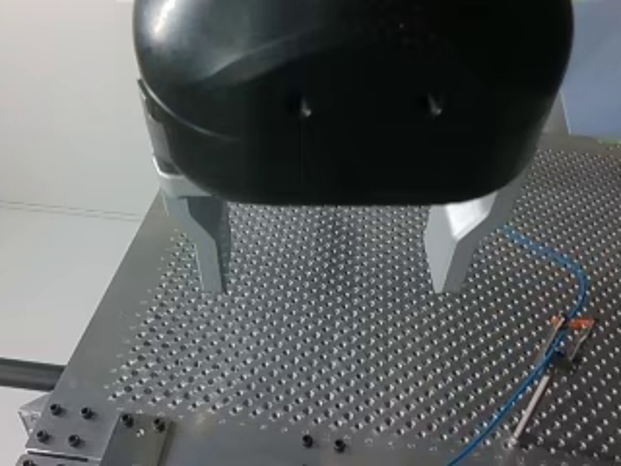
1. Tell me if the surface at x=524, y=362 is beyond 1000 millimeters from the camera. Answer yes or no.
No.
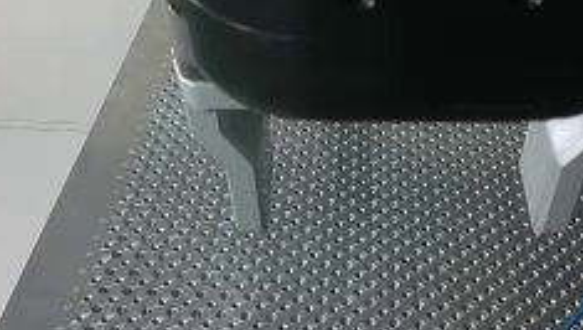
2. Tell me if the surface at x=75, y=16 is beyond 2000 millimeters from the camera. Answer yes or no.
No.
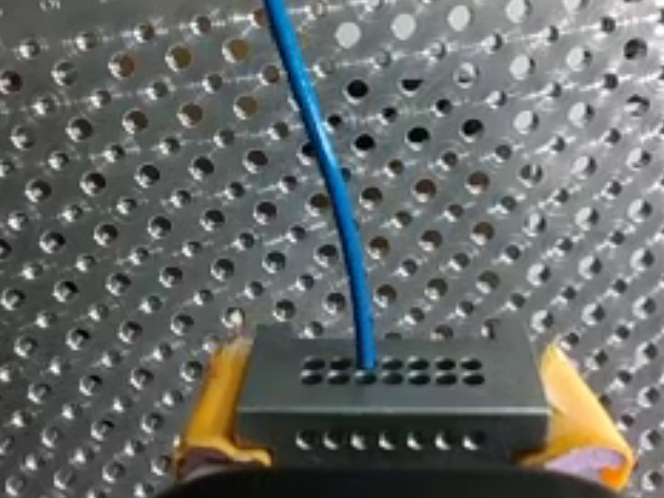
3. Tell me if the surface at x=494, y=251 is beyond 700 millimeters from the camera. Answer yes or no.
No.
